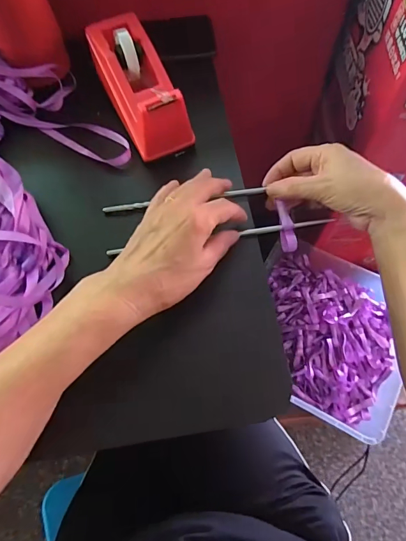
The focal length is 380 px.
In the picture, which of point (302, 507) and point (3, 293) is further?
point (302, 507)

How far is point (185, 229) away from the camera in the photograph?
297mm

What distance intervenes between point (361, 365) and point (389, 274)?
1.384 ft

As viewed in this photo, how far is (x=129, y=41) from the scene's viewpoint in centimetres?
38.5

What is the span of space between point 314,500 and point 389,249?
30.5 cm

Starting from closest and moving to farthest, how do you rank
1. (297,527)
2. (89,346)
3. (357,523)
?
(89,346), (297,527), (357,523)

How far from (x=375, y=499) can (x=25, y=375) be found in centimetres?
102.0

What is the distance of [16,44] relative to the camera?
43.1 centimetres

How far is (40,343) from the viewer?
10.35 inches

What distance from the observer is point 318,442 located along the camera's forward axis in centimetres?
100.8

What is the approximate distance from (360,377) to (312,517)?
346 mm

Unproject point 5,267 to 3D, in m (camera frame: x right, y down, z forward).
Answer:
(-0.177, -0.003, 0.343)

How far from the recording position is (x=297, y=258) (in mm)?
807

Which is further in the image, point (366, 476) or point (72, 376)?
point (366, 476)

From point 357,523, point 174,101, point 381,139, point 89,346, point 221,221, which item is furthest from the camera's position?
point 357,523

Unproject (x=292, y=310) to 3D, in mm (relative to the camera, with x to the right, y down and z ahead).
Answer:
(174, 78, 741)

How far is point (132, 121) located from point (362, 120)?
32.7 centimetres

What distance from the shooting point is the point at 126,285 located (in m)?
0.280

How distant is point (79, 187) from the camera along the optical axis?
0.505 m

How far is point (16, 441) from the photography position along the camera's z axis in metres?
0.257

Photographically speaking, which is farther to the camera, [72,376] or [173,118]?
[173,118]

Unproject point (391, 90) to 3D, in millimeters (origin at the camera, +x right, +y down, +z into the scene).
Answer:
(221, -211, 443)

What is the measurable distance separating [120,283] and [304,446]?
917 millimetres
